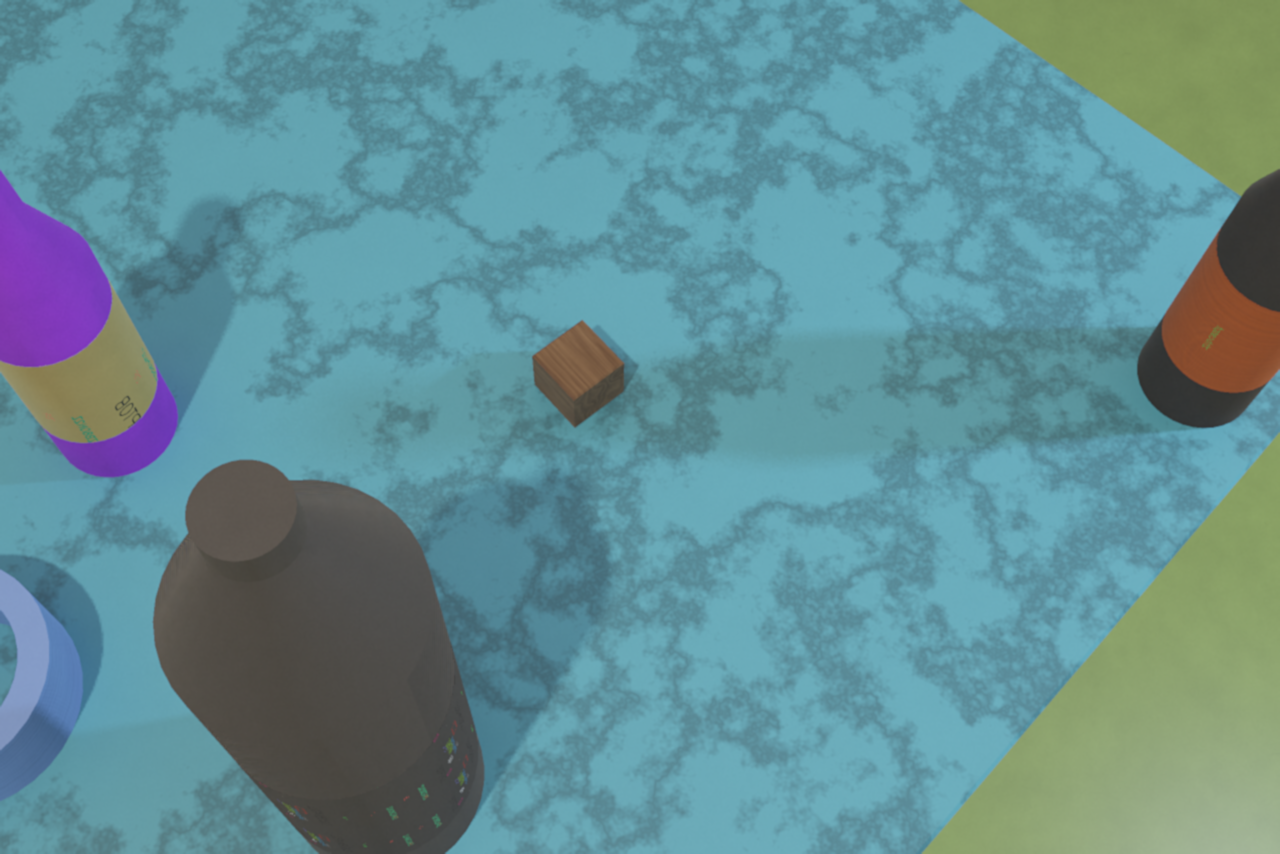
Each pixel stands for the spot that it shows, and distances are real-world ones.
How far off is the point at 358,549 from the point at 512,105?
0.458 meters

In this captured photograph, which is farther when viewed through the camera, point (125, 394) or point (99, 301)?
point (125, 394)

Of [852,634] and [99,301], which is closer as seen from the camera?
[99,301]

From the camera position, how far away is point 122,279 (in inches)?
31.71

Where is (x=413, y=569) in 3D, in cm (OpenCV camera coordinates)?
(-7.1, 4.5, 48.2)

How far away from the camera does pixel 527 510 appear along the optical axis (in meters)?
0.753

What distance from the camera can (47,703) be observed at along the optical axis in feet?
2.189

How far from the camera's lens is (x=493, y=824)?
68.6 cm

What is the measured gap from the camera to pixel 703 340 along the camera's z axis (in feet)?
2.614

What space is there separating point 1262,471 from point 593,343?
110.1 cm

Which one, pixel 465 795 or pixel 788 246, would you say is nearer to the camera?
pixel 465 795

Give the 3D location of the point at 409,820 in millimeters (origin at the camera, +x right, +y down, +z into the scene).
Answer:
(-90, 153, 597)

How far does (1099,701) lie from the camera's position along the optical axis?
1.505 metres

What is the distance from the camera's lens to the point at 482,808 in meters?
0.689

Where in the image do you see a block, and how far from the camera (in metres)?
(578, 373), 0.750 metres

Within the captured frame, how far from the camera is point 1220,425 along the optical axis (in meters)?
0.780

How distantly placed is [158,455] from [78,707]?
5.09 inches
